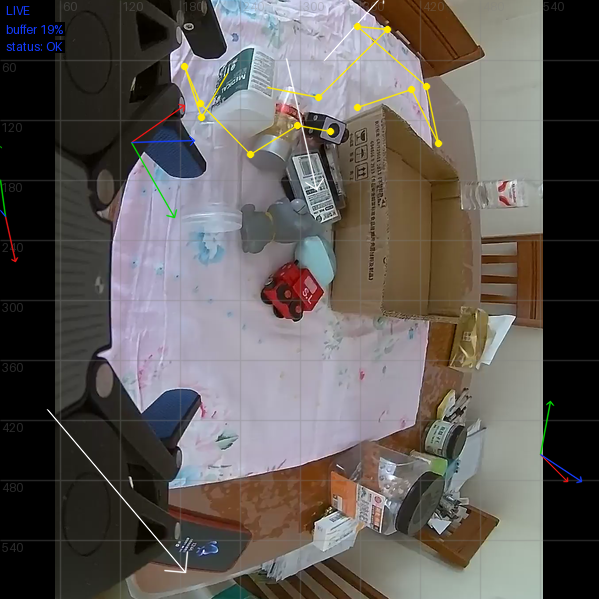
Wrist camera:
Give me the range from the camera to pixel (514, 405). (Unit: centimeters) 115.4
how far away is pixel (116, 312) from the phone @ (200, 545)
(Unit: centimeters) 26.9
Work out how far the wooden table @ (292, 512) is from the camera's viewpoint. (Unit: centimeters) 37.7
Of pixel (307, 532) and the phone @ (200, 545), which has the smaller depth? phone @ (200, 545)
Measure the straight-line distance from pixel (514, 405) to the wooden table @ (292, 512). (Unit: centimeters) 123.8
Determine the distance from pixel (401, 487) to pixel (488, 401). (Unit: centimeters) 118.1
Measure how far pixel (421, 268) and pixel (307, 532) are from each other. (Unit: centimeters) 45.1
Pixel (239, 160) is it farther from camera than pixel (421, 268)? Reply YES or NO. NO
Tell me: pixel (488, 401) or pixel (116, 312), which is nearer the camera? pixel (116, 312)
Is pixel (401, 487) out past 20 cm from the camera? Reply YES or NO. YES
